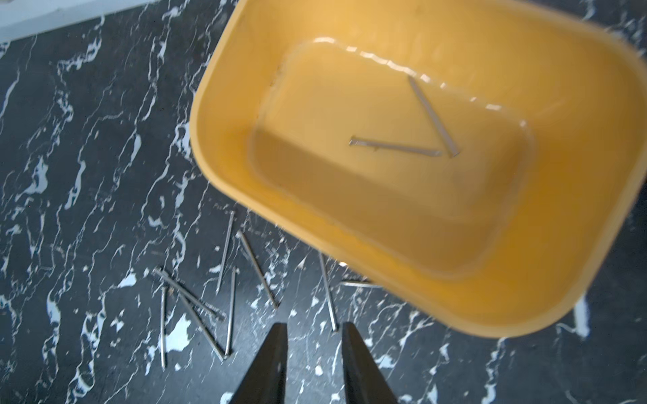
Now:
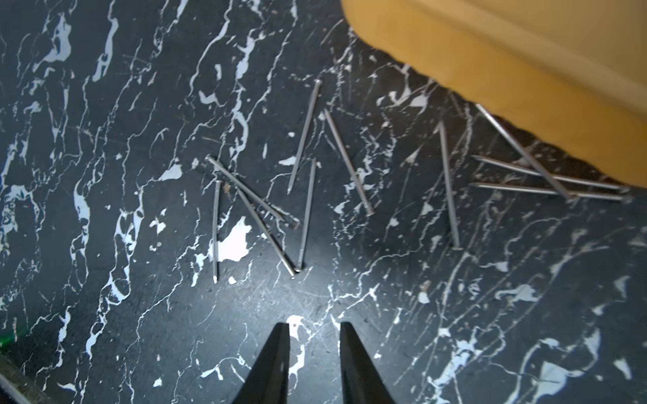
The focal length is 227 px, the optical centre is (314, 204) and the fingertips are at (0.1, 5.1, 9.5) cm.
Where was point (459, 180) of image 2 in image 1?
[334, 279]
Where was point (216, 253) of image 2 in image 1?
[164, 345]
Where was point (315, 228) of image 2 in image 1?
[238, 320]
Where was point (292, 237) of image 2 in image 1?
[222, 328]
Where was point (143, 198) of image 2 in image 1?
[105, 302]
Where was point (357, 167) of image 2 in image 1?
[264, 272]
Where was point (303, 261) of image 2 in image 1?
[230, 347]
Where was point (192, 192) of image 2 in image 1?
[144, 295]
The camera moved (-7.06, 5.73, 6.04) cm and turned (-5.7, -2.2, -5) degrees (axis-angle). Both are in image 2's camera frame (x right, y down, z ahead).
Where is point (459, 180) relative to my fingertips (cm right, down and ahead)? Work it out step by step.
Same point in image 1: (334, 279)
Lens distortion: small
Corrected for the turn = (334, 279) rotated by (5.7, 2.2, 5) degrees = (337, 257)
Parallax in x = 337 − 459 = -122 px
Pixels from centre = 337 − 314 = 23 px
Depth = (focal length × move right − pixels from centre × move ahead) / parallax = (227 × (-7.06) − 23 × 6.04) / (-122) = (-1602.62 − 138.92) / (-122) = -1741.54 / (-122) = 14.3 cm
Right of the camera = (x − centre x) × depth / focal length = (459 − 314) × 14.3 / 227 = 9.1 cm
Down from the camera = (y − centre y) × depth / focal length = (180 − 204) × 14.3 / 227 = -1.5 cm
From the fingertips = (right, down, depth) − fingertips = (9.1, -1.5, 14.3) − (0.1, 5.1, 9.5) = (9.0, -6.6, 4.8) cm
Between the fingers? no
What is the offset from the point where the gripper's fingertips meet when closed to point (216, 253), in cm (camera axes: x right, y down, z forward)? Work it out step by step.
Same point in image 1: (164, 345)
Lens distortion: small, but non-square pixels can throw off triangulation
Depth ≈ 17.7 cm
Right of the camera ≈ -7.6 cm
Down from the camera ≈ 3.6 cm
From the fingertips = (right, down, depth) − fingertips = (-7.6, 3.6, 17.7) − (0.1, 5.1, 9.5) = (-7.7, -1.5, 8.2) cm
Between the fingers? no
